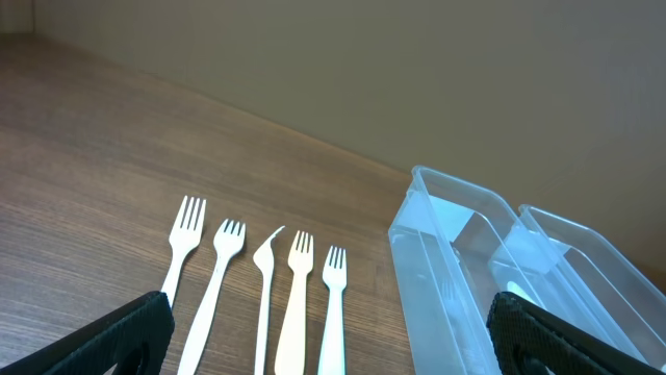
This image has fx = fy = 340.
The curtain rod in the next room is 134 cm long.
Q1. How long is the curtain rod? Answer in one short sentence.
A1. The curtain rod is 134 cm long.

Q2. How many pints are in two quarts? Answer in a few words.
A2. Four pints

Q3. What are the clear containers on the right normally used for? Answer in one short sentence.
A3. They are normally used for holding and organizing small items.

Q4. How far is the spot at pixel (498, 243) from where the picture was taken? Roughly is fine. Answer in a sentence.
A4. Its depth is about 429 millimetres.

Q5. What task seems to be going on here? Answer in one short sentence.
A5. The gripper seems to be sorting plastic cutlery into the clear containers.

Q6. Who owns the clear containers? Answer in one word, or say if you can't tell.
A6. Unknown

